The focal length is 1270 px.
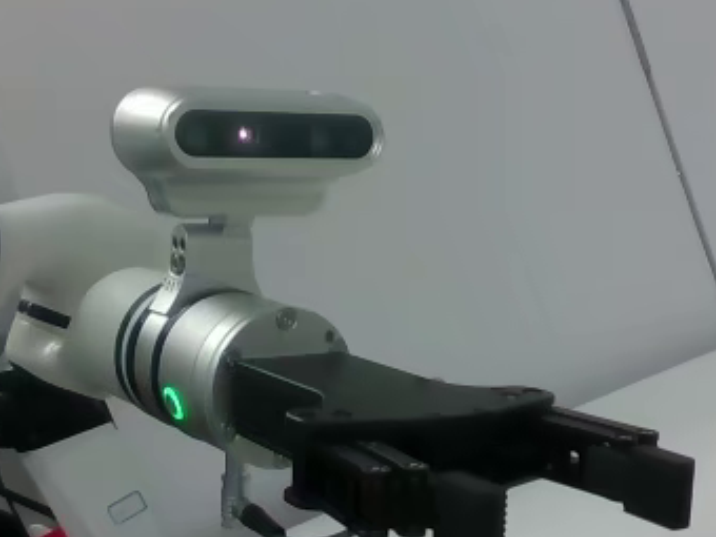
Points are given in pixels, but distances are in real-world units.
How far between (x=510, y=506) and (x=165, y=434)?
0.237 meters

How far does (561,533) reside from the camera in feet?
2.075

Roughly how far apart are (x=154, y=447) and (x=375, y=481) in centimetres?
49.6

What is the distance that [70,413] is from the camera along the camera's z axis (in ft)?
5.732

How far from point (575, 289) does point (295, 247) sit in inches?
7.38

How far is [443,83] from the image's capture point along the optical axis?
818 millimetres

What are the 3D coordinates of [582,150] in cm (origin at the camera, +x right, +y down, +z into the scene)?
(14.5, -7.6, 83.6)

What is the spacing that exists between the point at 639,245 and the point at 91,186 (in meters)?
0.356

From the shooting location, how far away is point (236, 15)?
0.795 m

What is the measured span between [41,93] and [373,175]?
21.2 cm

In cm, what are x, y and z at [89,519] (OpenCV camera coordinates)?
(-38.5, 36.0, 181.2)

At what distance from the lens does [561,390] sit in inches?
33.38

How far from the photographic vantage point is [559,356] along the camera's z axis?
0.847 metres

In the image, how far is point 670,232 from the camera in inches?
33.45

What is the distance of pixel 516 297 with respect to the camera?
83.9 cm

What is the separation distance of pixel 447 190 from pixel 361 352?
119mm

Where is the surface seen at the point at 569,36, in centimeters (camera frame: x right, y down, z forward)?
(13.5, -14.7, 82.7)

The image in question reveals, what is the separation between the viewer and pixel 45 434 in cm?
174.6
